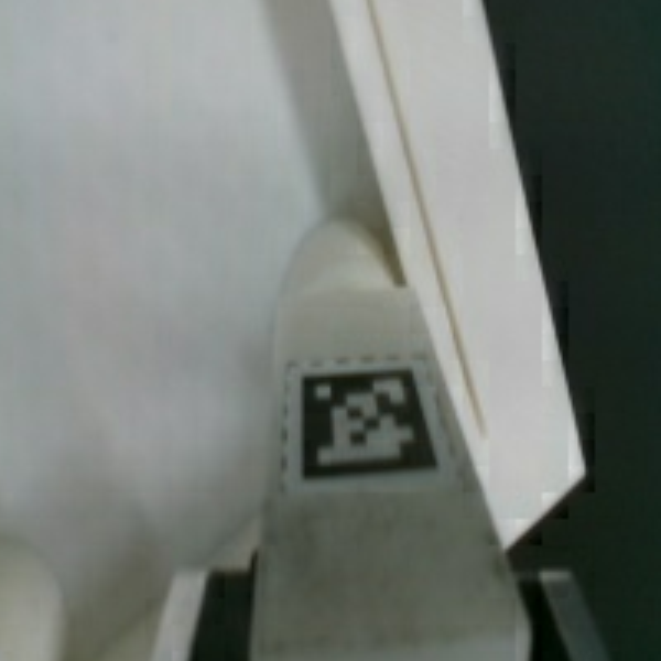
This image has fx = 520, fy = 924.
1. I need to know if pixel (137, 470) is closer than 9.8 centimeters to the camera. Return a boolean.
false
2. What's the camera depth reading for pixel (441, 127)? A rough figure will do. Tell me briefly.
Measured from the camera, pixel (441, 127) is 11 centimeters away.
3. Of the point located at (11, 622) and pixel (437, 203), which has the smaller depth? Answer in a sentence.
Between the point located at (11, 622) and pixel (437, 203), the lens is nearest to pixel (437, 203).
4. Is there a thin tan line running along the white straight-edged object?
Yes, there is.
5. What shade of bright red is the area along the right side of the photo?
It isn't red; that area is a very dark, greenish black.
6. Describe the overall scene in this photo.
A pale gripper finger bearing a square black-and-white marker reaches up from the bottom of the view. It is next to a white, straight-edged object with a thin tan line running along it. A plain whitish surface fills the left side, and the right side is very dark.
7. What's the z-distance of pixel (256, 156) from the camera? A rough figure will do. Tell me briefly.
Pixel (256, 156) has a depth from the camera of 14 centimeters.
